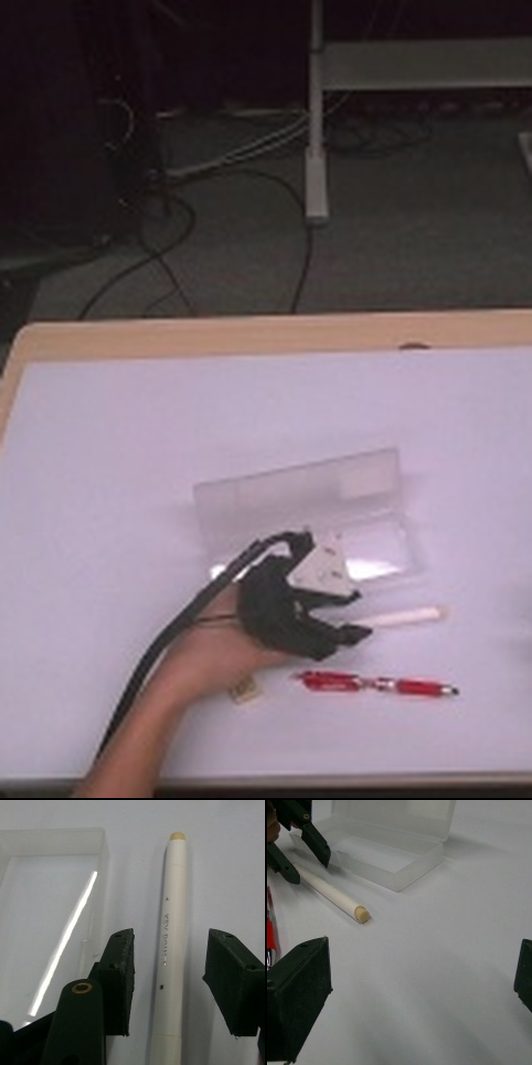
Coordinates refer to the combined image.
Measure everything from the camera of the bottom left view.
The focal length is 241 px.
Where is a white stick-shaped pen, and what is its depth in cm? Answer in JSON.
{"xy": [170, 927], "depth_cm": 12.5}
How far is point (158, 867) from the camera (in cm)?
15.4
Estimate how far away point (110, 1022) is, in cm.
7.7
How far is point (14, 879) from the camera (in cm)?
15.5
